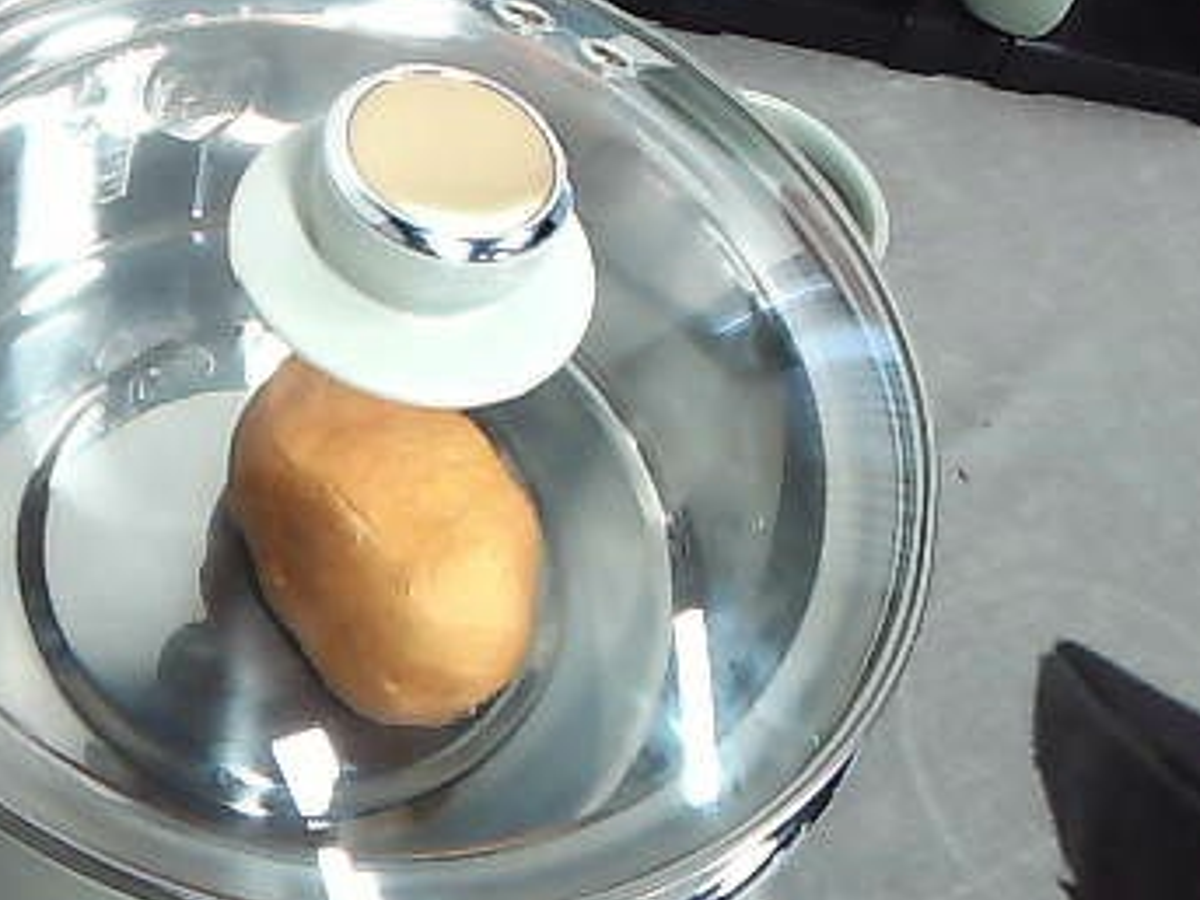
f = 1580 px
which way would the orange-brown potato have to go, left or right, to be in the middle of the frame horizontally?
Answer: Right.
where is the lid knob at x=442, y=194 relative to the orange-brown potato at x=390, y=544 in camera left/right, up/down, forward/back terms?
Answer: Right by 0.015m, then up by 0.071m, then back by 0.069m.
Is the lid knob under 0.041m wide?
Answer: No.
